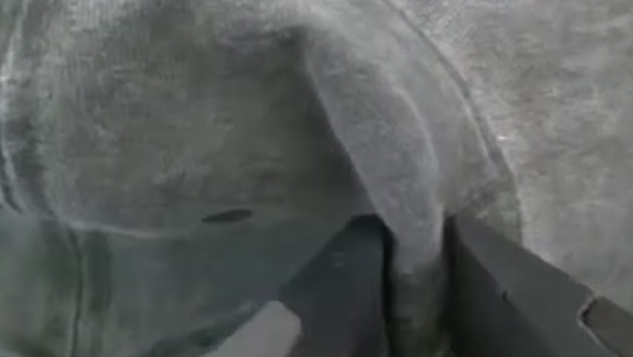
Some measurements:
The picture puts the grey hat at <312, 65> at a depth of 9.2 centimeters.
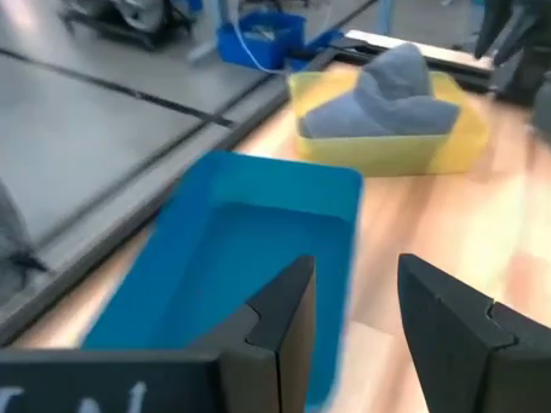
The picture puts the spot at pixel <235, 240> at a depth of 45.1 centimeters.
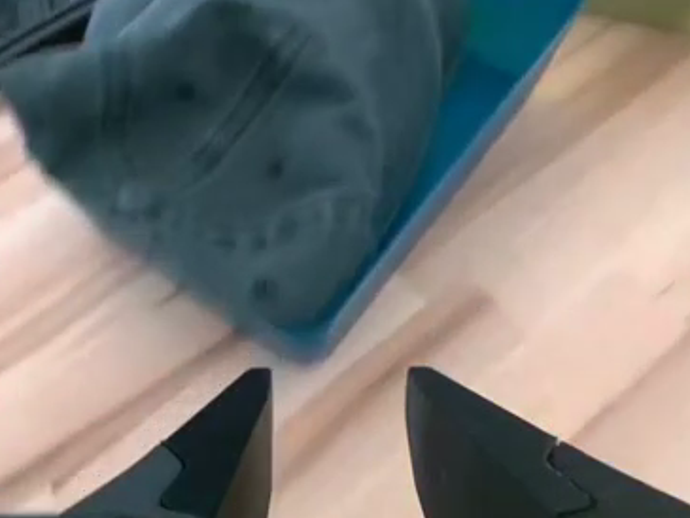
The picture puts the spot at pixel <269, 333> at a depth of 27.7 centimeters.
